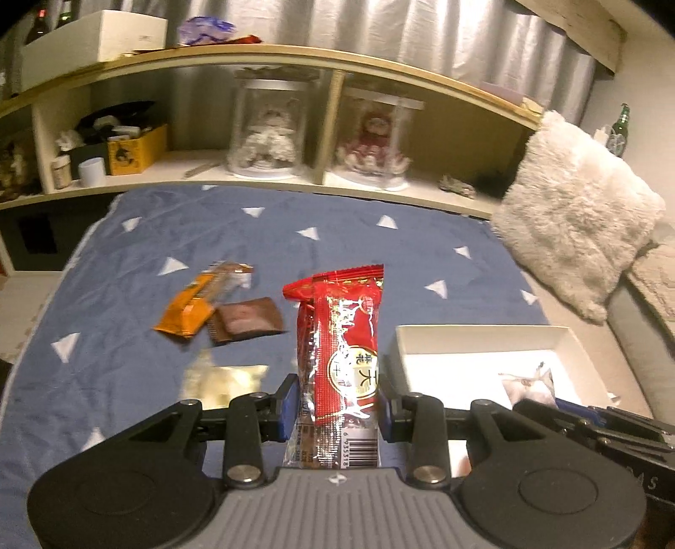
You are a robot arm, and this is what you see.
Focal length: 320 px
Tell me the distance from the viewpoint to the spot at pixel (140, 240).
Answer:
415 millimetres
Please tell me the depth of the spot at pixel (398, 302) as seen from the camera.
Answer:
446 millimetres
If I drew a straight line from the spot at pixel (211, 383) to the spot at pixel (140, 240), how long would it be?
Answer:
289 millimetres
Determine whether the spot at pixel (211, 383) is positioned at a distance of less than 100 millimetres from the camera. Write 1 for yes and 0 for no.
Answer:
0
